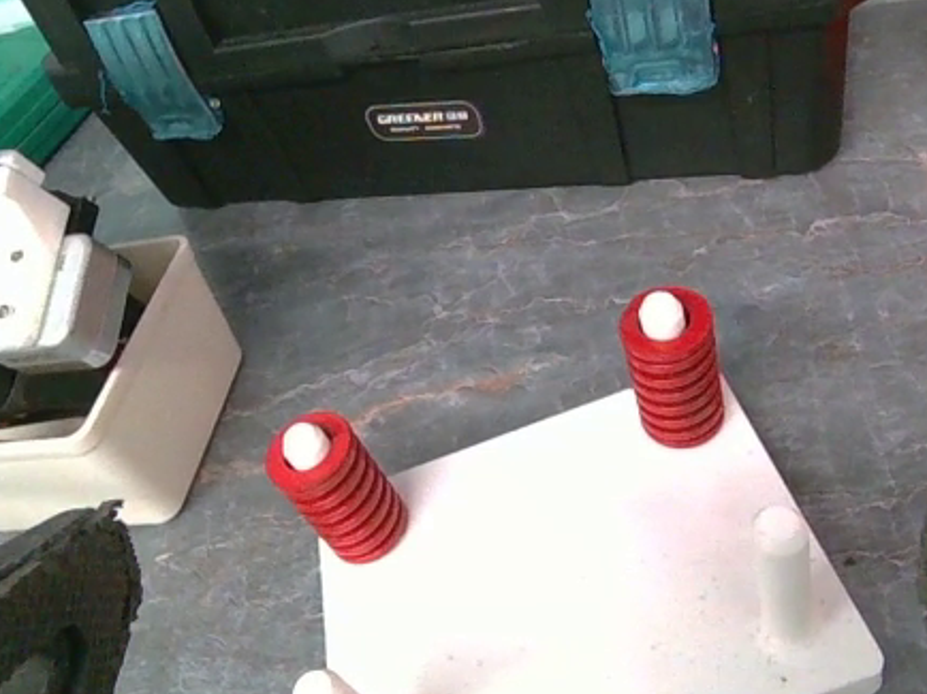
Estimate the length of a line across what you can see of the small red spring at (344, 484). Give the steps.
Actual size: about 2.7 cm
Edge pixels: (303, 514), (374, 463)
Size in the image = sqrt((374 - 303)^2 + (514 - 463)^2) = 87 px
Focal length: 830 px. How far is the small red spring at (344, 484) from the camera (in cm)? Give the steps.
Distance = focal length * actual size / size in the image = 830 * 2.7 / 87 = 25.8 cm
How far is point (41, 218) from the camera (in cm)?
27.2
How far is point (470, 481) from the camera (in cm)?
29.8
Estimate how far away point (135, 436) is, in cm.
31.5
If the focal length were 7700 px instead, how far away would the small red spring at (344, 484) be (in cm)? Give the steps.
Distance = focal length * actual size / size in the image = 7700 * 2.7 / 87 = 239.0 cm
